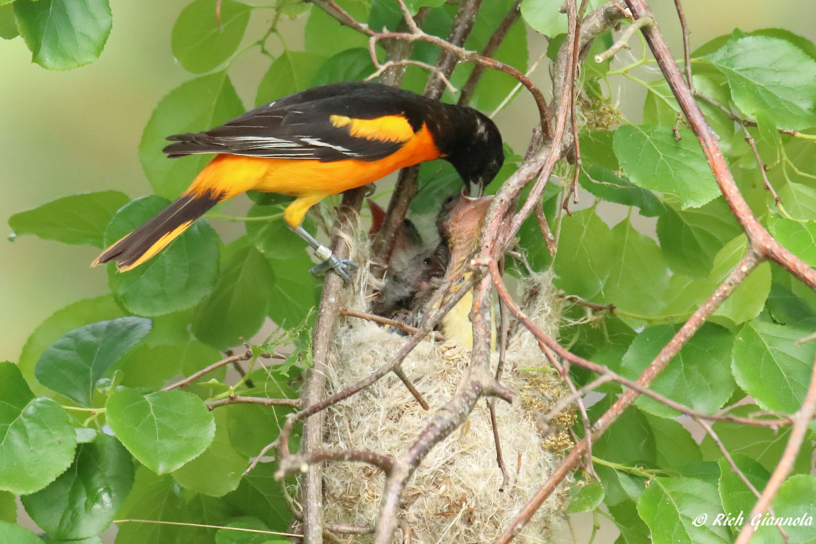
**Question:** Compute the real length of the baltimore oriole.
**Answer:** 16.5 cm.

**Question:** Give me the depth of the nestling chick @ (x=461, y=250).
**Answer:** 51.5 cm.

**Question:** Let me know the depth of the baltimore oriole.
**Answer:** 47.3 cm.

